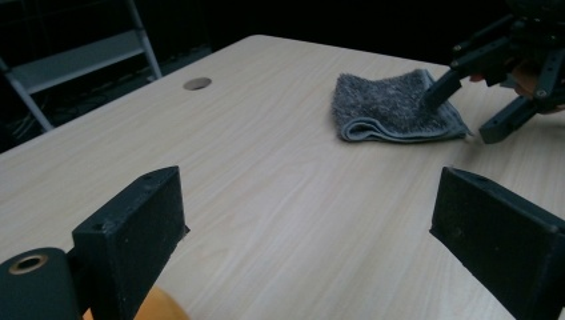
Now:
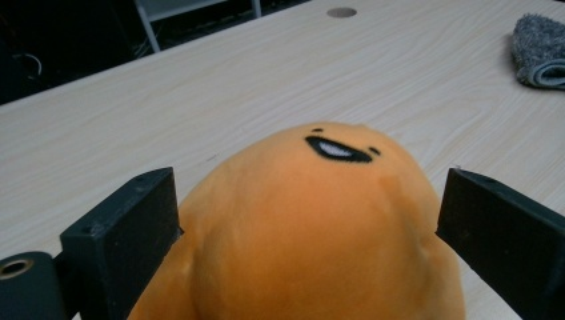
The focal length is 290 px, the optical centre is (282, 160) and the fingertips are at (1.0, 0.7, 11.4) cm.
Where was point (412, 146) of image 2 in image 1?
[242, 227]
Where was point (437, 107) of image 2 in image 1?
[270, 177]
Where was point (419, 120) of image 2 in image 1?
[252, 195]
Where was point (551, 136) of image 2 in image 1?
[358, 190]
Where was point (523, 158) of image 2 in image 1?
[335, 218]
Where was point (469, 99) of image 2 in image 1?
[298, 163]
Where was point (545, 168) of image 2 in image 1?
[351, 226]
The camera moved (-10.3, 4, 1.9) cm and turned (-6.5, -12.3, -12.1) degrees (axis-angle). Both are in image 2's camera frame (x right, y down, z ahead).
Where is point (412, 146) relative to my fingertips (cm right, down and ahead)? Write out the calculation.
In image 1: (242, 227)
Lens distortion: small
Without the rotation = (242, 227) rotated by (6.5, 12.3, 12.1) degrees = (295, 190)
Parallax in x = 295 - 412 = -117 px
Pixels from centre = 295 - 282 = 13 px
Depth = (focal length * move right - pixels from centre * move ahead) / parallax = (290 * (-10.3) - 13 * 1.9) / (-117) = (-2987 - 24.7) / (-117) = -3011.7 / (-117) = 25.7 cm
Right of the camera = (x - centre x) * depth / focal length = (412 - 282) * 25.7 / 290 = 11.5 cm
Down from the camera = (y - centre y) * depth / focal length = (146 - 160) * 25.7 / 290 = -1.2 cm
Offset = (right, down, depth) - fingertips = (11.5, -1.2, 25.7) - (1.0, 0.7, 11.4) = (10.5, -1.9, 14.3) cm
Between the fingers? no
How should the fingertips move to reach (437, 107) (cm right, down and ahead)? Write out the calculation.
In image 1: (270, 177)
Lens distortion: small
Without the rotation = (270, 177) rotated by (6.5, 12.3, 12.1) degrees = (333, 148)
Parallax in x = 333 - 437 = -104 px
Pixels from centre = 333 - 282 = 51 px
Depth = (focal length * move right - pixels from centre * move ahead) / parallax = (290 * (-10.3) - 51 * 1.9) / (-104) = (-2987 - 96.9) / (-104) = -3083.9 / (-104) = 29.7 cm
Right of the camera = (x - centre x) * depth / focal length = (437 - 282) * 29.7 / 290 = 15.9 cm
Down from the camera = (y - centre y) * depth / focal length = (107 - 160) * 29.7 / 290 = -5.4 cm
Offset = (right, down, depth) - fingertips = (15.9, -5.4, 29.7) - (1.0, 0.7, 11.4) = (14.9, -6.1, 18.3) cm
Between the fingers? no
